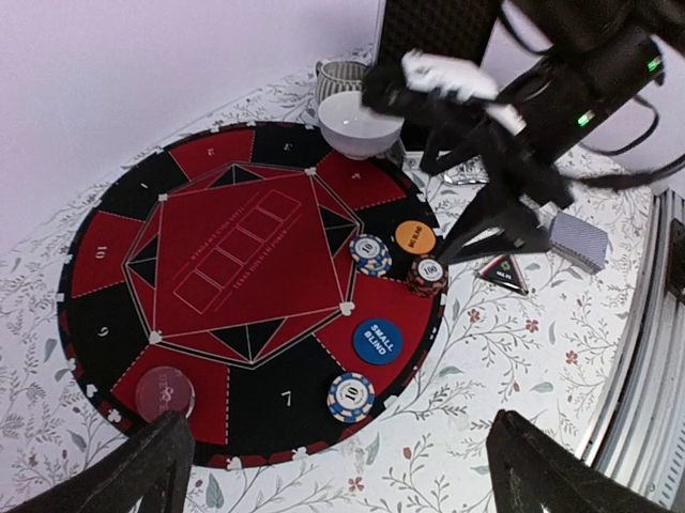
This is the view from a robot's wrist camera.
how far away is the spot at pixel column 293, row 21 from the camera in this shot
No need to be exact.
58 centimetres.
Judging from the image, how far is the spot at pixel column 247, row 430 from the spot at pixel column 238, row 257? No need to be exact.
19 centimetres.
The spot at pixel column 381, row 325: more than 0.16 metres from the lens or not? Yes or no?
Yes.
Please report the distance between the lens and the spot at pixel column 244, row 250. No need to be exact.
41 centimetres.
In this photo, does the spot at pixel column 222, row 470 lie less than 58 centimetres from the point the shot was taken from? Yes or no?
Yes.
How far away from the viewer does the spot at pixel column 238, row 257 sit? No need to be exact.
40 centimetres.
